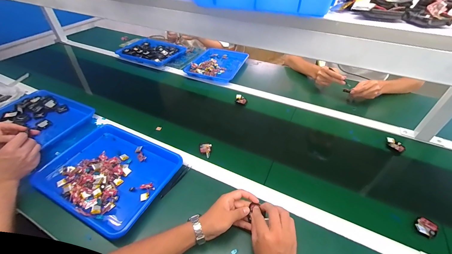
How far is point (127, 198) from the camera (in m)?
0.55
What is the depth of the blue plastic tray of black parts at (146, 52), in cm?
118.4
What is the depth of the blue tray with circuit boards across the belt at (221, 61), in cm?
110.9
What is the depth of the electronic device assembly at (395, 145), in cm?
67.8
